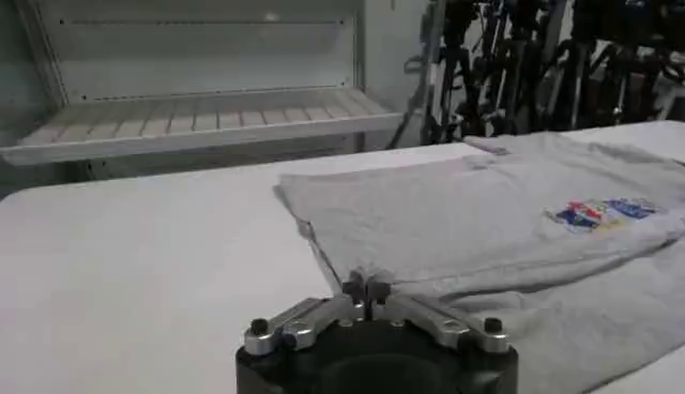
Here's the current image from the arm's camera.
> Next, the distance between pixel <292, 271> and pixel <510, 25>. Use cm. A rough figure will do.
125 cm.
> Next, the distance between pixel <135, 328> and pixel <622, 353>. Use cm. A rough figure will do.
35 cm.
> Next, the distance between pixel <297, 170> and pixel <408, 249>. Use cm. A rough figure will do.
22 cm.
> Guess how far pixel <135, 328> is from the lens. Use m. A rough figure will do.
0.26 m.
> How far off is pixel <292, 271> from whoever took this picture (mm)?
316 mm.
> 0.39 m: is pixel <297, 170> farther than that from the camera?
Yep.
